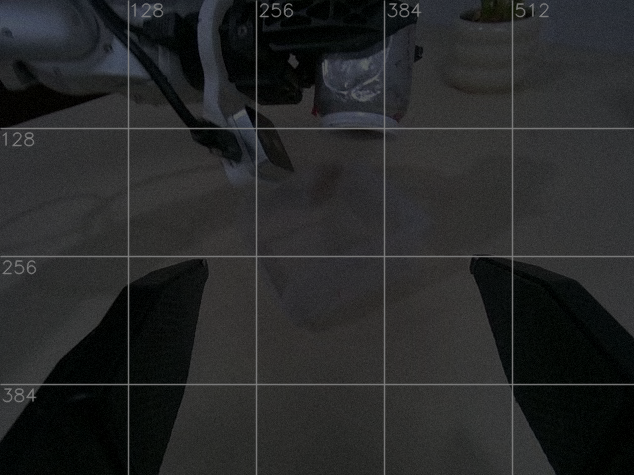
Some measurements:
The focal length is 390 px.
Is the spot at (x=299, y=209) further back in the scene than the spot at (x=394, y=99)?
Yes.
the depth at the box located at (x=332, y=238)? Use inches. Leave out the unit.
12.4
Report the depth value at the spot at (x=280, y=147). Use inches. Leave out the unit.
8.8
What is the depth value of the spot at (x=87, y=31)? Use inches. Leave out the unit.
8.6
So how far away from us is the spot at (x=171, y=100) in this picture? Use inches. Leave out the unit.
7.9
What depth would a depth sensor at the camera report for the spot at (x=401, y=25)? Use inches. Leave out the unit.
7.2
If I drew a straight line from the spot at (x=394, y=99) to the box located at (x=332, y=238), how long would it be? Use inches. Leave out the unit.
5.8
